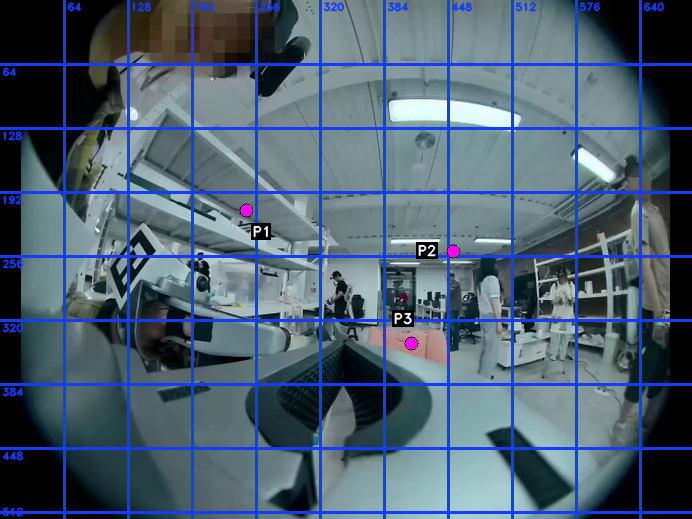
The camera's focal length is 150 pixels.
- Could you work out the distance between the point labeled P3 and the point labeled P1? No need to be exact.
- 1.9 metres
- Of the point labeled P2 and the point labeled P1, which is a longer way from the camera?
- The point labeled P2
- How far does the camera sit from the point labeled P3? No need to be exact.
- 1.1 metres
